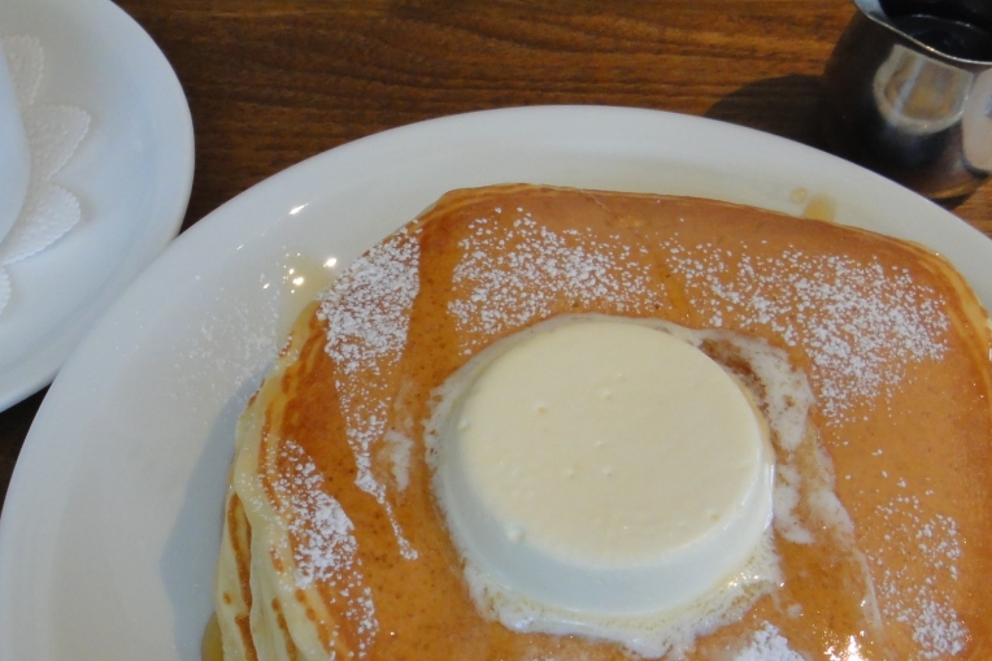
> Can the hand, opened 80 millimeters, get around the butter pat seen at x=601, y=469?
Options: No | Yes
Yes
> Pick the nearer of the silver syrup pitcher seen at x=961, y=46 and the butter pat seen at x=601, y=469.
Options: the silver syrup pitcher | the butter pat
the butter pat
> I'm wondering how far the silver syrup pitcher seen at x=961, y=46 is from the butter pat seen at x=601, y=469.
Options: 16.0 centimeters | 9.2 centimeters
16.0 centimeters
